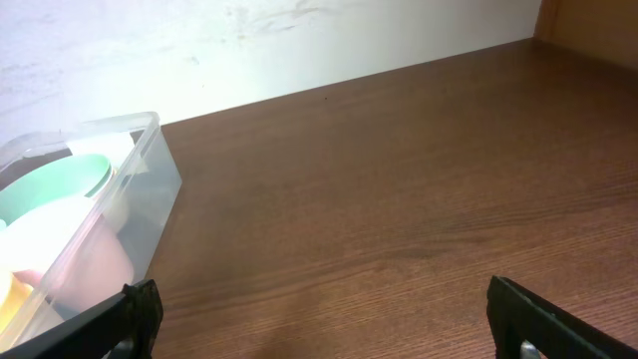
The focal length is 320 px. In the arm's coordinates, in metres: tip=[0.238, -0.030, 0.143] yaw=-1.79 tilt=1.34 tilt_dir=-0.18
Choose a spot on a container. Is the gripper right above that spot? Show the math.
Container: at (116, 218)
Going straight down, the gripper lands: below the picture
Gap right in the picture ≈ -0.188 m
Gap up in the picture ≈ 0.142 m
Picture right, in the arm's axes = (cos(yaw), sin(yaw)) = (cos(-1.79), sin(-1.79)) = (-0.217, -0.976)
Picture up, in the arm's axes = (-sin(yaw), cos(yaw)) = (0.976, -0.217)
Move = gap right · picture right + gap up · picture up = -0.188 · (-0.217, -0.976) + 0.142 · (0.976, -0.217) = (0.179, 0.153) m
New position = tip + move = (0.238, -0.030) + (0.179, 0.153) = (0.417, 0.123) m
Distance to move = √(0.179² + 0.153²) = 0.235 m
Lined up (within 0.02 m)? 0.235 ≥ 0.02, so no
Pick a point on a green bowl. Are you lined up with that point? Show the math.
Green bowl: at (76, 175)
Going straight down, the gripper lands: below the picture
Gap right in the picture ≈ -0.309 m
Gap up in the picture ≈ 0.251 m
Picture right, in the arm's axes = (cos(yaw), sin(yaw)) = (cos(-1.79), sin(-1.79)) = (-0.217, -0.976)
Picture up, in the arm's axes = (-sin(yaw), cos(yaw)) = (0.976, -0.217)
Move = gap right · picture right + gap up · picture up = -0.309 · (-0.217, -0.976) + 0.251 · (0.976, -0.217) = (0.312, 0.247) m
New position = tip + move = (0.238, -0.030) + (0.312, 0.247) = (0.550, 0.217) m
Distance to move = √(0.312² + 0.247²) = 0.398 m
Lined up (within 0.02 m)? 0.398 ≥ 0.02, so no
